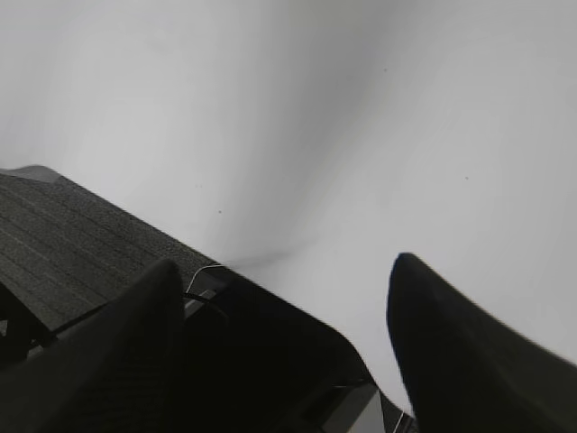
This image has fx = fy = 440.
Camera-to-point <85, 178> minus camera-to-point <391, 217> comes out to 8.8 cm.
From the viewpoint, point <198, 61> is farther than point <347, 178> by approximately 4.7 cm.
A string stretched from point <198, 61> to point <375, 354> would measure 23.3 cm.
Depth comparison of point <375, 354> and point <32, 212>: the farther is point <32, 212>.
